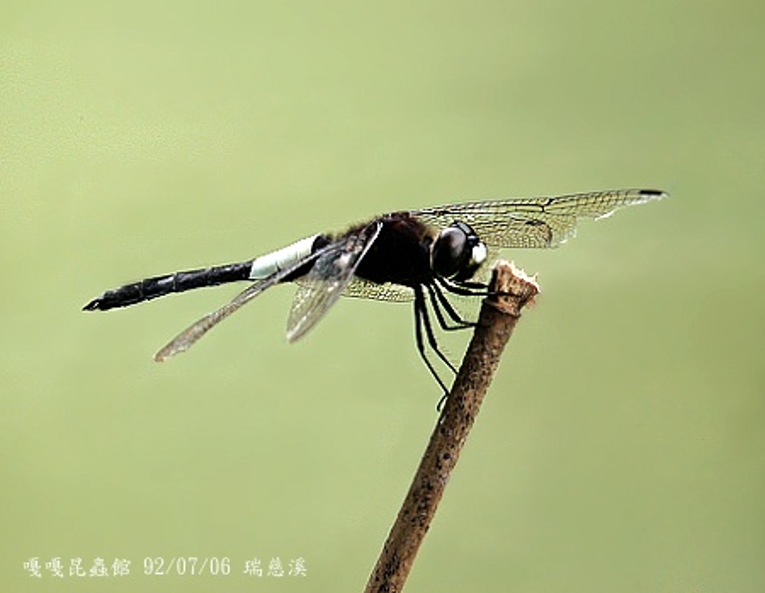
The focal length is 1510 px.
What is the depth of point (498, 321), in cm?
14.5
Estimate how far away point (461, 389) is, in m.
0.142
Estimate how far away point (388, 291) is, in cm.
17.9
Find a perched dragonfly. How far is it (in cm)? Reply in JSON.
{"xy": [390, 260], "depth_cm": 17.2}
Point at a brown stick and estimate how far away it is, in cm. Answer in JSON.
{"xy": [453, 425], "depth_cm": 14.1}
